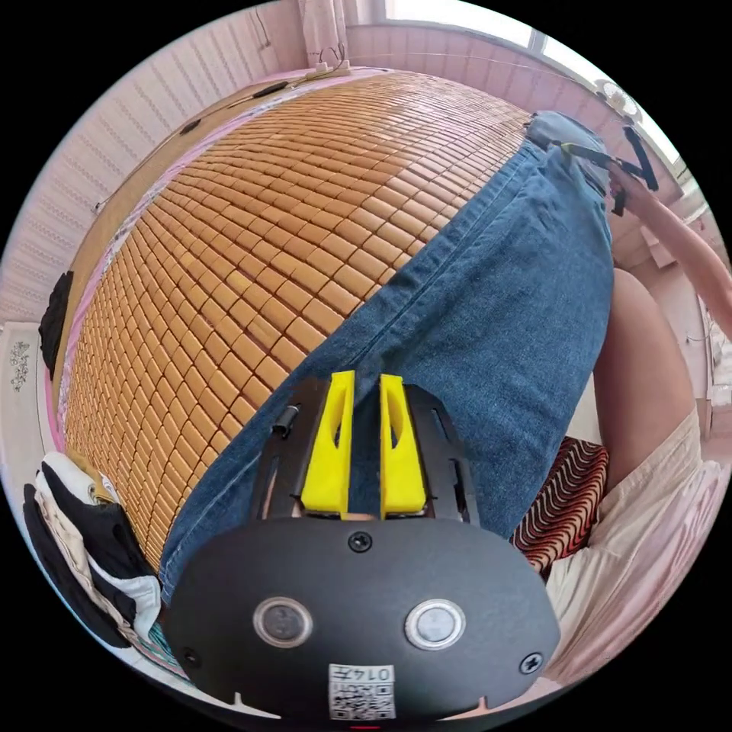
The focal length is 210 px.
[INFO] depth to the surface at 232,216 (inches): 10.4
[INFO] the surface at 214,217 observed depth (inches): 10.5
[INFO] the surface at 245,214 range from camera (inches): 10.4
[INFO] sensor-to-surface at 418,226 distance (inches): 9.5
[INFO] straight-line distance the surface at 313,245 to the surface at 232,216 (inches): 7.4
[INFO] the surface at 314,318 camera depth (inches): 9.2
[INFO] depth at the surface at 313,245 (inches): 9.8
